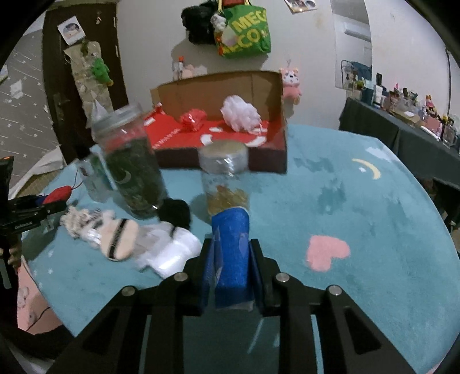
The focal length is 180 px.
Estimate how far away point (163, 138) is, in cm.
40.1
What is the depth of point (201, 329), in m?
0.103
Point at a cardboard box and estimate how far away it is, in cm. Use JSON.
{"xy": [264, 83], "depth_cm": 36.6}
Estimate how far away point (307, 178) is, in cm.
23.1
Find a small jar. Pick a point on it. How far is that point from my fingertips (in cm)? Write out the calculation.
Where the fingertips would meet: pixel (232, 248), depth ≈ 12.9 cm
Small jar: pixel (222, 158), depth ≈ 12.9 cm
Forward = object depth - fingertip depth = 12.9 - 12.9 = 0.0 cm
Right of the fingertips ≈ -0.7 cm
Down from the fingertips ≈ -6.7 cm
Total distance = sqrt(forward^2 + right^2 + down^2) = sqrt(0.0^2 + (-0.7)^2 + (-6.7)^2) = 6.7 cm
